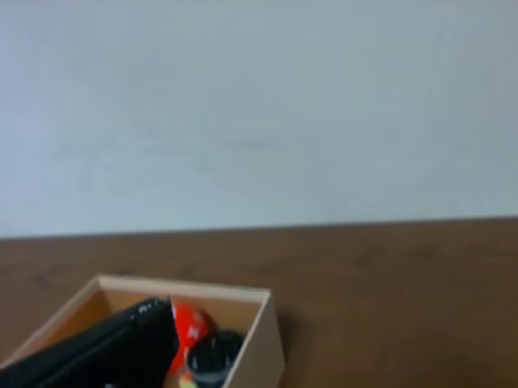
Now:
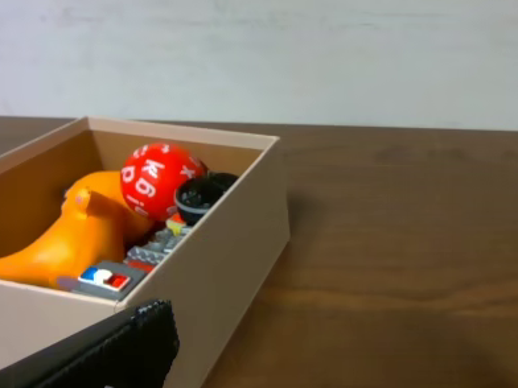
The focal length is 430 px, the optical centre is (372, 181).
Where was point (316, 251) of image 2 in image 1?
[309, 378]
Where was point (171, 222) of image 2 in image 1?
[182, 381]
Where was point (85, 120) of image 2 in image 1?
[97, 283]
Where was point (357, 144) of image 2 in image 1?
[338, 247]
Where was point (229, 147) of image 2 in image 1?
[228, 300]
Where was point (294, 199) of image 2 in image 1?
[285, 319]
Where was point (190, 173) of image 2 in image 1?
[196, 333]
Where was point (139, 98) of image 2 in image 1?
[133, 214]
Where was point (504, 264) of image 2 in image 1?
[471, 377]
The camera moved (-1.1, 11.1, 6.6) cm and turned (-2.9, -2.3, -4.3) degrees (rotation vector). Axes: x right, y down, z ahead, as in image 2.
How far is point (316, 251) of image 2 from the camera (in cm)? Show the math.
Same point in image 1: (309, 378)
Lens distortion: small
With the camera's turn undone = (309, 378) rotated by (2.9, 2.3, 4.3) degrees = (314, 347)
Shift in y = 347 - 251 = 96 px
Pixels from centre = 347 - 181 = 166 px
Depth = (focal length × move down - pixels from centre × move ahead) / shift = (430 × 11.1 - 166 × 6.6) / 96 = (4773 - 1095.6) / 96 = 3677.4 / 96 = 38.3 cm
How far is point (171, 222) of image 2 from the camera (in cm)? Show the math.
Same point in image 1: (182, 381)
Lens distortion: small
With the camera's turn undone = (182, 381) rotated by (2.9, 2.3, 4.3) degrees = (193, 339)
Shift in y = 339 - 222 = 117 px
Pixels from centre = 339 - 181 = 158 px
Depth = (focal length × move down - pixels from centre × move ahead) / shift = (430 × 11.1 - 158 × 6.6) / 117 = (4773 - 1042.8) / 117 = 3730.2 / 117 = 31.9 cm
